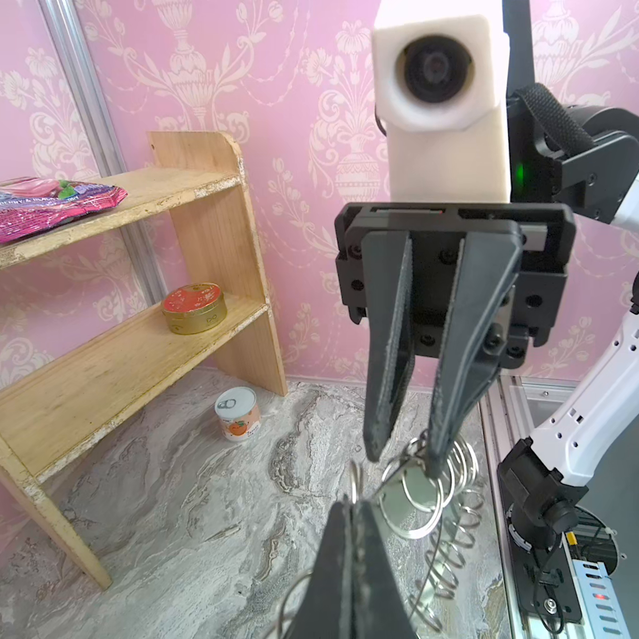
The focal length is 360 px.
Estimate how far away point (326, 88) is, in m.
0.573
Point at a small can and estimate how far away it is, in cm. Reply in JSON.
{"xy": [237, 412], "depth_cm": 65.6}
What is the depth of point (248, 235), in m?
0.595
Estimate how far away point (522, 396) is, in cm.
72.1
